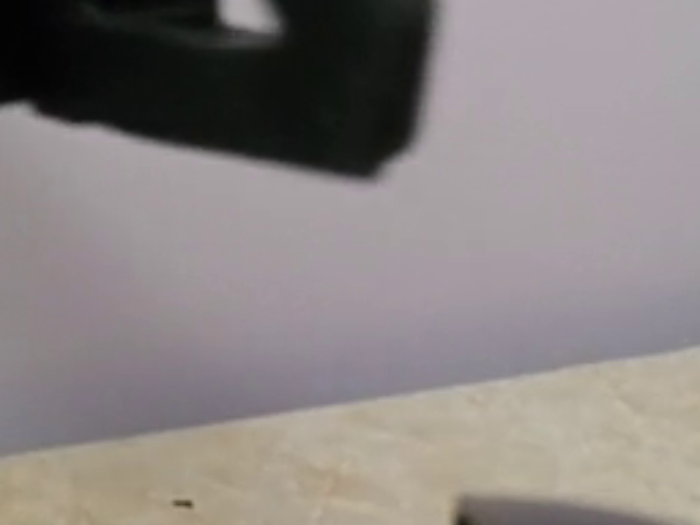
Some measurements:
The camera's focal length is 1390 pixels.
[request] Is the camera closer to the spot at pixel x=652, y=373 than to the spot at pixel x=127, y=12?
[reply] no
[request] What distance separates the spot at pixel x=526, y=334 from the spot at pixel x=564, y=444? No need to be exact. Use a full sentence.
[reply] The estimated distance from the spot at pixel x=564, y=444 to the spot at pixel x=526, y=334 is 16 centimetres.
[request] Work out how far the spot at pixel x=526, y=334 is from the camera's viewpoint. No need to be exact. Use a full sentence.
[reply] The range from the camera to the spot at pixel x=526, y=334 is 90 centimetres.
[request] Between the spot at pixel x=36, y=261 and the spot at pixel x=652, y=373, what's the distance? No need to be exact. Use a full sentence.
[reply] The spot at pixel x=36, y=261 and the spot at pixel x=652, y=373 are 37 centimetres apart.
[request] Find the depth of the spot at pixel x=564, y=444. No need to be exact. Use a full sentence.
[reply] The spot at pixel x=564, y=444 lies at roughly 75 centimetres from the camera.
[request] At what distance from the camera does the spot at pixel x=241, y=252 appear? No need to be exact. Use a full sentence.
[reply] From the viewpoint of this photo, the spot at pixel x=241, y=252 is 81 centimetres away.
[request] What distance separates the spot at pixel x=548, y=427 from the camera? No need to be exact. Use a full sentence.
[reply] The spot at pixel x=548, y=427 lies at roughly 77 centimetres from the camera.
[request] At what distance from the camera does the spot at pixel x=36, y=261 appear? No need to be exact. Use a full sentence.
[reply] The spot at pixel x=36, y=261 is at a depth of 77 centimetres.
